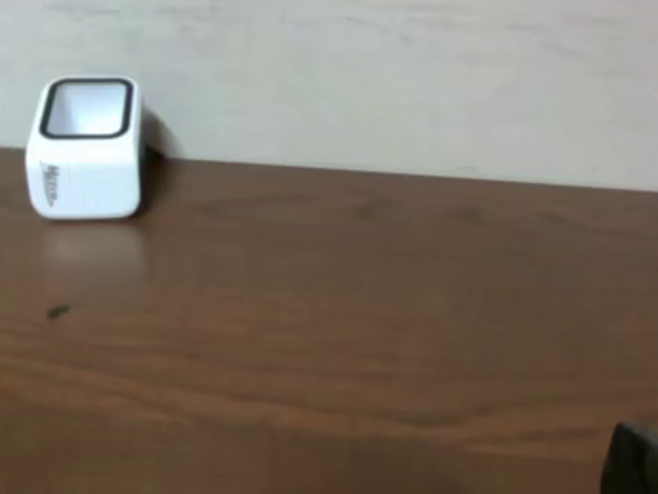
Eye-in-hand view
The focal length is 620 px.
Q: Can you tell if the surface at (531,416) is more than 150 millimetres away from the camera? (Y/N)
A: Y
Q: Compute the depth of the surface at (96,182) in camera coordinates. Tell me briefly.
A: The distance from the camera to the surface at (96,182) is 474 millimetres.
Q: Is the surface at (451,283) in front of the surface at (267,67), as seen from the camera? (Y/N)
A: Y
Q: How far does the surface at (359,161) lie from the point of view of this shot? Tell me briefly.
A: The depth of the surface at (359,161) is 607 millimetres.
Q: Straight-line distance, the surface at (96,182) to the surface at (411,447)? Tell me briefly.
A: Straight-line distance, the surface at (96,182) to the surface at (411,447): 315 millimetres.
